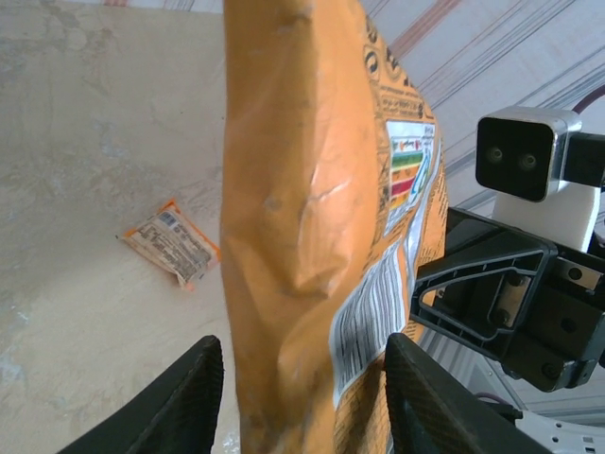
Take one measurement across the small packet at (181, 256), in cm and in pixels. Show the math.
Physical span: about 8.8 cm
Endpoints: (147, 220), (201, 277)
Span in pixels = sqrt((201 - 147)^2 + (277 - 220)^2) = 79 px
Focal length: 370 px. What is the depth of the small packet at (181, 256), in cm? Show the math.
Distance = focal length * physical span / span in pixels = 370 * 8.8 / 79 = 41.2 cm
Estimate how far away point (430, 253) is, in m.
0.163
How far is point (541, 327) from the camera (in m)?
0.181
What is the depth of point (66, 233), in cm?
36.7
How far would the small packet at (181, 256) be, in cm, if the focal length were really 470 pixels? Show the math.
Distance = focal length * physical span / span in pixels = 470 * 8.8 / 79 = 52.4 cm
